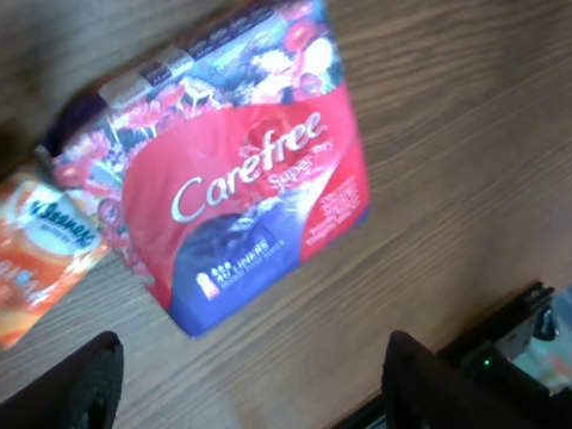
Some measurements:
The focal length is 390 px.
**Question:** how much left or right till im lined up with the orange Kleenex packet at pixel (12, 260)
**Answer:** left by 3.9in

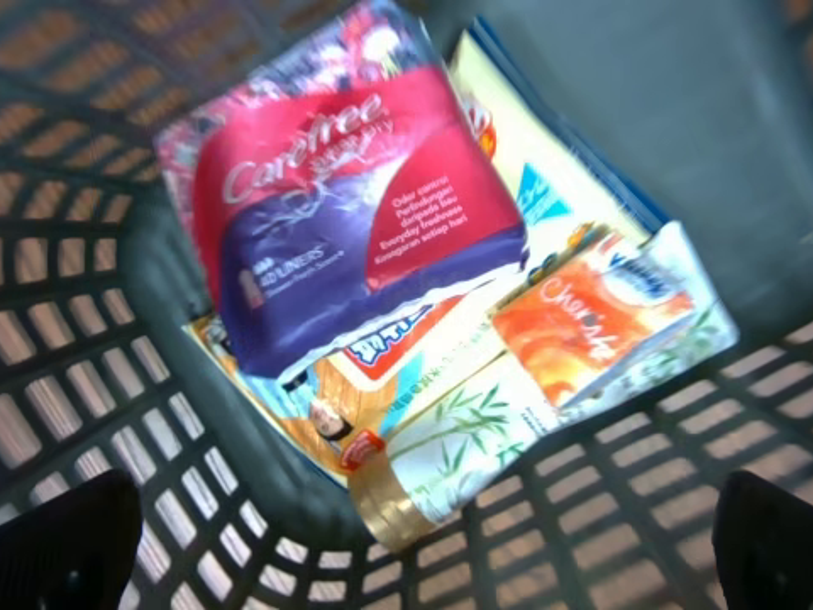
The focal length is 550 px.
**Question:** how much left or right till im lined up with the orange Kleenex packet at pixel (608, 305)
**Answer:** right by 3.4in

